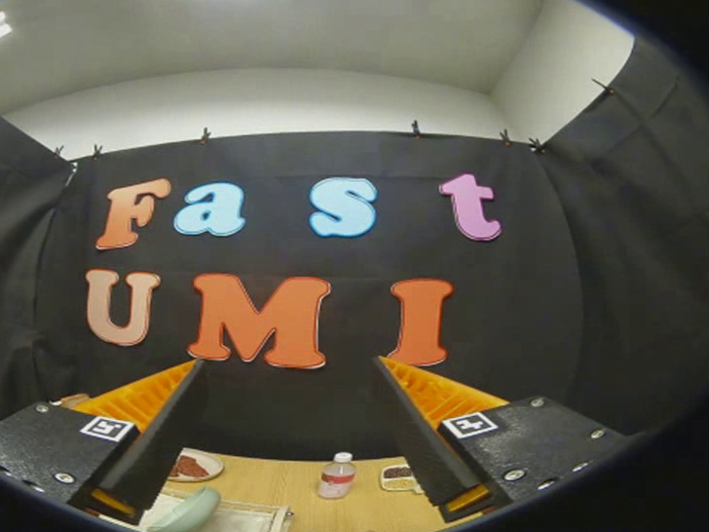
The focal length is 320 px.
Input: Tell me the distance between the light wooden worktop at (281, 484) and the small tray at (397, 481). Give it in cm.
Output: 25.2 centimetres.
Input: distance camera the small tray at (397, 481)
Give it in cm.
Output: 54.3 centimetres.
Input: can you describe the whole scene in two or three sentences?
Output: a wide, fisheye-style view shows two black and orange gripper fingers, each with a small black and white marker, above a light wooden table. on the table are a small clear bottle with a white cap and pinkish label, a plate with something reddish-brown on it, a pale green rounded object and a small container of dark bits. behind it hangs a black cloth with large orange, blue, purple and peach letters, with a pale wall and ceiling above.
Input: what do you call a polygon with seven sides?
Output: a heptagon
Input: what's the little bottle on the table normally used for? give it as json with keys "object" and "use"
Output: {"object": "bottle", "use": "holding and pouring liquid"}
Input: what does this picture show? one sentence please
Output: a gripper with two orange and black fingers reaches toward a wooden table with a few items on it, in front of a black cloth backdrop with big colourful letters spelling "fast umi".
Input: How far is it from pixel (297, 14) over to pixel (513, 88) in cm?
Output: 147.3 centimetres.
